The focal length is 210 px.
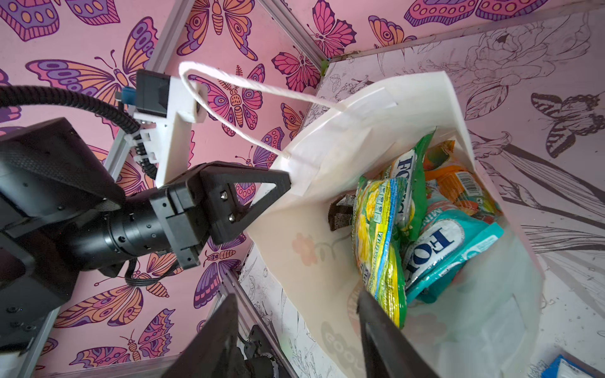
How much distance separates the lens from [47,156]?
145 mm

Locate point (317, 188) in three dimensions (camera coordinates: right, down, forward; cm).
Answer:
(2.5, 0.5, 26.2)

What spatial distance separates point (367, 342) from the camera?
83mm

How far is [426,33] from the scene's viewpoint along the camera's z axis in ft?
1.568

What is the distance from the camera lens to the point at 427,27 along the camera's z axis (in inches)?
18.33

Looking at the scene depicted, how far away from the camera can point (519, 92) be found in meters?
0.324

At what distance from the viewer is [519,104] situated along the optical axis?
319mm

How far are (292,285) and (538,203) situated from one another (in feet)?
1.085

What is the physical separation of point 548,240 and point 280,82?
0.652m

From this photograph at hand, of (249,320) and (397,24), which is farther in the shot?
(249,320)

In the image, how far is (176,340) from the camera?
2.187ft

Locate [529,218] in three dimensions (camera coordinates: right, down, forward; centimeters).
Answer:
(30.3, 4.1, 27.6)

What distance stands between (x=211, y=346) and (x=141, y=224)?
0.152 m

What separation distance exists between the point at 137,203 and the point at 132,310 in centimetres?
57.1

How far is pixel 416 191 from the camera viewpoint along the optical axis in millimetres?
228

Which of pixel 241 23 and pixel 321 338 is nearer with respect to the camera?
pixel 321 338

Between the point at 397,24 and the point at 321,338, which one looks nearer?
the point at 321,338

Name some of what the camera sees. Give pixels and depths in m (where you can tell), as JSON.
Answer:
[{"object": "green-yellow packet", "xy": [377, 235], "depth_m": 0.212}, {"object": "orange packet", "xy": [458, 183]}, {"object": "teal packet", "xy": [451, 242], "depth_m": 0.185}, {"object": "small dark wrapper", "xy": [342, 209], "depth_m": 0.333}]
